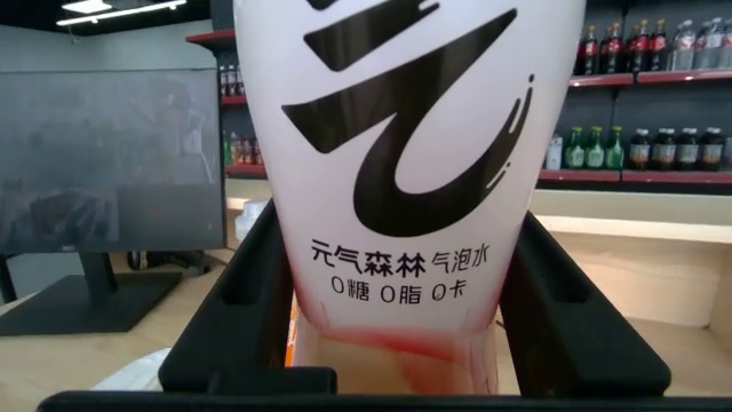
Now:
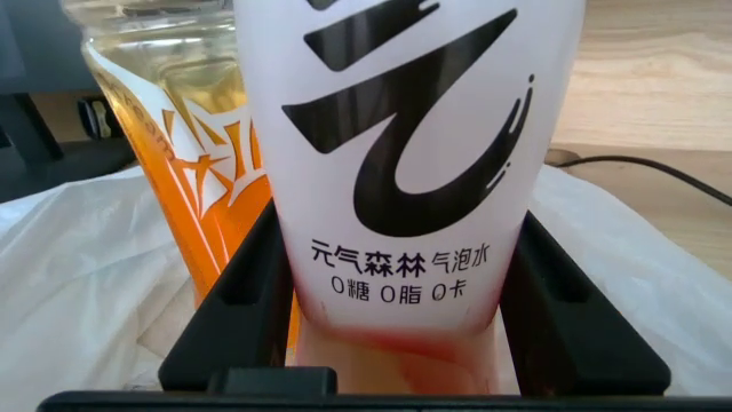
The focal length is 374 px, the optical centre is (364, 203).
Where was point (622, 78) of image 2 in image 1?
hidden
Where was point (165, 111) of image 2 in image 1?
hidden
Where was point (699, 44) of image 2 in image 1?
hidden
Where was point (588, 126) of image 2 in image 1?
hidden
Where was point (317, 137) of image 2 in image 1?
on the gripper
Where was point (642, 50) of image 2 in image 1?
hidden
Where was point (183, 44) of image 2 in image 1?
hidden
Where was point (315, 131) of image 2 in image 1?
on the gripper
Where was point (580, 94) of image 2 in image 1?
hidden
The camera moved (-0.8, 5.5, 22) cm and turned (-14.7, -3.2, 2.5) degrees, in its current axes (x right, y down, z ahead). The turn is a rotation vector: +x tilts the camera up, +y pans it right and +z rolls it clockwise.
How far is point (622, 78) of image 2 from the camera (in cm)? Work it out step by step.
Match in image 1: hidden, so can't triangulate
Estimated depth ≈ 34.4 cm
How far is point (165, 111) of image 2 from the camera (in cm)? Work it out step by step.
Match in image 1: hidden, so can't triangulate
Estimated depth ≈ 11.4 cm
